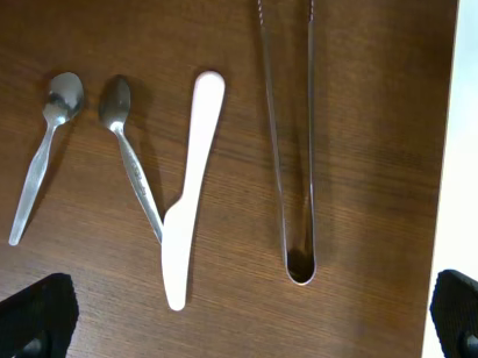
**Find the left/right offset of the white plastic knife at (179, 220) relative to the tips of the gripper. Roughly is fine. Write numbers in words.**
Fifty-six millimetres left

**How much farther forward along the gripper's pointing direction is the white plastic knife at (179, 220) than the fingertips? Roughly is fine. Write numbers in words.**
One hundred fifty-eight millimetres

